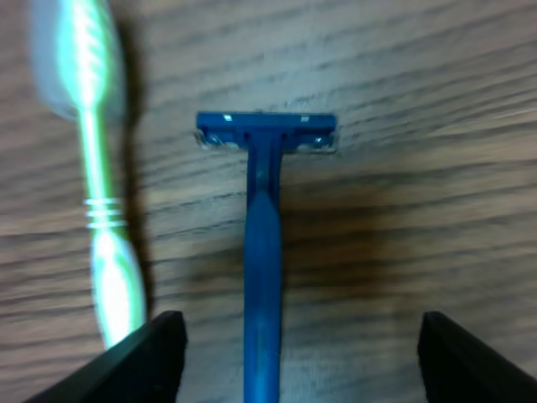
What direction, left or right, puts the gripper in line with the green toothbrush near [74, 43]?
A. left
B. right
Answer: A
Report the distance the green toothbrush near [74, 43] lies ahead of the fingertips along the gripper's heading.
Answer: 2.9 cm
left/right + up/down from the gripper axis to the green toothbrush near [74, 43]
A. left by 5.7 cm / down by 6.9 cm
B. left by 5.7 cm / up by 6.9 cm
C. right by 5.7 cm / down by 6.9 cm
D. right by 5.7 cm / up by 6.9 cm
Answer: B
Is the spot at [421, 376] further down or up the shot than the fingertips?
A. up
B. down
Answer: B
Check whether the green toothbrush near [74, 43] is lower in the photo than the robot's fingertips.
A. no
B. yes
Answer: A
